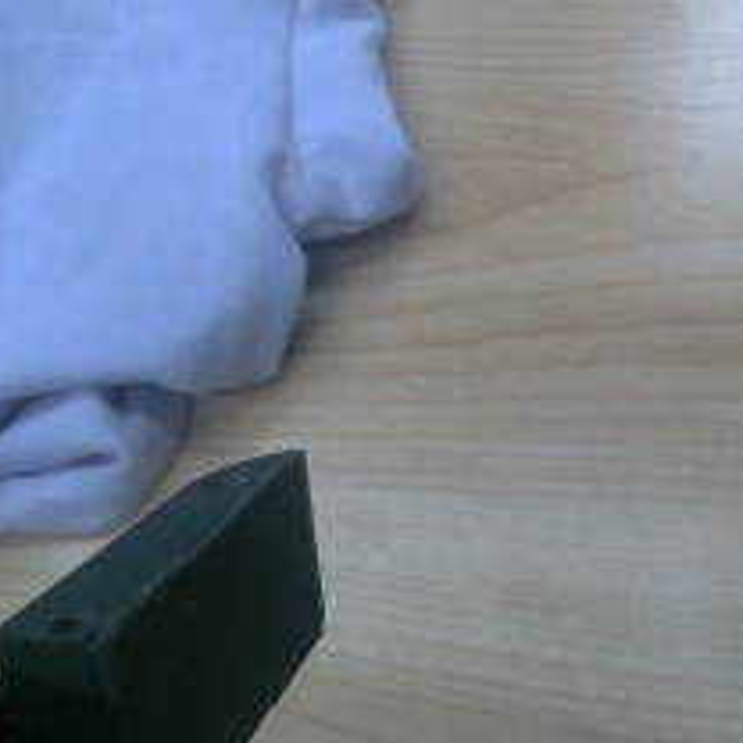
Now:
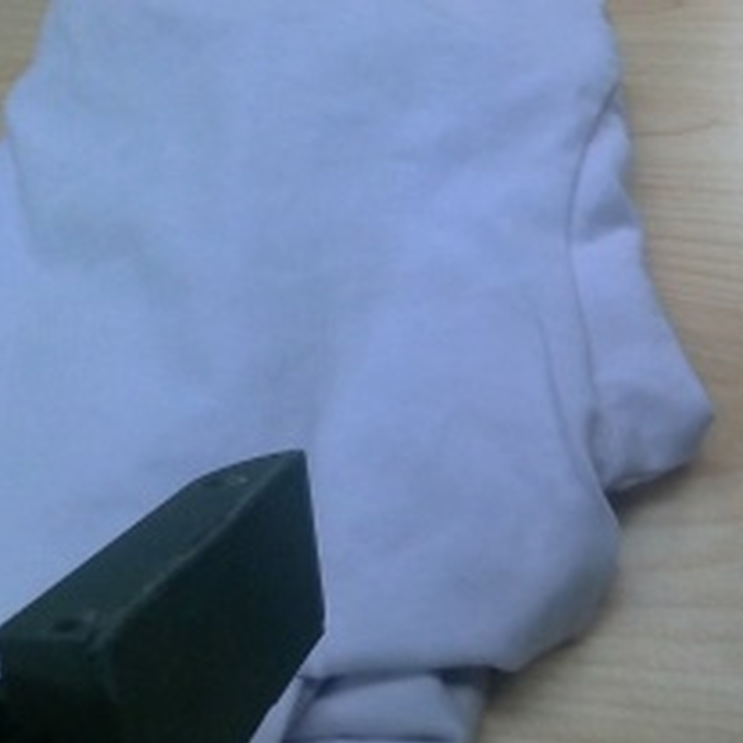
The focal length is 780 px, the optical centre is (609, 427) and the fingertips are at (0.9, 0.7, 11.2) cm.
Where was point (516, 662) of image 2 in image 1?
[184, 381]
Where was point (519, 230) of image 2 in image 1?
[242, 17]
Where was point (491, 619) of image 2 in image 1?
[157, 336]
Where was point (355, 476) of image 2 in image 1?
[36, 220]
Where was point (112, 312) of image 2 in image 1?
out of view
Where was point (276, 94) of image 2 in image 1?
out of view
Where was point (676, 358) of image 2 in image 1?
[384, 114]
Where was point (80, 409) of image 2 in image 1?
out of view
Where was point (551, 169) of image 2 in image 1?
out of view
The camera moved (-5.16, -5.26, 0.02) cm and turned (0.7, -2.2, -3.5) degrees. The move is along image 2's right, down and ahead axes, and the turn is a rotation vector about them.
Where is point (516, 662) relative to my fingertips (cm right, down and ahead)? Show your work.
Same point in image 1: (184, 381)
Lens distortion: small
With the camera's turn undone = (184, 381) rotated by (-0.7, 2.2, 3.5) degrees = (226, 367)
Parallax in y = 367 - 662 = -295 px
Pixels from centre = 367 - 427 = -60 px
Depth = (focal length * move down - pixels from centre * move ahead) / parallax = (780 * (-5.26) - (-60) * 0.02) / (-295) = (-4102.8 - (-1.2)) / (-295) = -4101.6 / (-295) = 13.9 cm
Right of the camera = (x - centre x) * depth / focal length = (516 - 609) * 13.9 / 780 = -1.7 cm
Down from the camera = (y - centre y) * depth / focal length = (662 - 427) * 13.9 / 780 = 4.2 cm
Offset = (right, down, depth) - fingertips = (-1.7, 4.2, 13.9) - (0.9, 0.7, 11.2) = (-2.6, 3.5, 2.7) cm
Is that point where the fingertips would close? no
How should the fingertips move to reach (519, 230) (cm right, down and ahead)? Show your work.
Same point in image 1: (242, 17)
Lens distortion: small
With the camera's turn undone = (242, 17) rotated by (-0.7, 2.2, 3.5) degrees = (305, 15)
Parallax in y = 15 - 230 = -215 px
Pixels from centre = 15 - 427 = -412 px
Depth = (focal length * move down - pixels from centre * move ahead) / parallax = (780 * (-5.26) - (-412) * 0.02) / (-215) = (-4102.8 - (-8.24)) / (-215) = -4094.56 / (-215) = 19.0 cm
Right of the camera = (x - centre x) * depth / focal length = (519 - 609) * 19.0 / 780 = -2.2 cm
Down from the camera = (y - centre y) * depth / focal length = (230 - 427) * 19.0 / 780 = -4.8 cm
Offset = (right, down, depth) - fingertips = (-2.2, -4.8, 19.0) - (0.9, 0.7, 11.2) = (-3.1, -5.5, 7.8) cm
Is that point where the fingertips would close? no
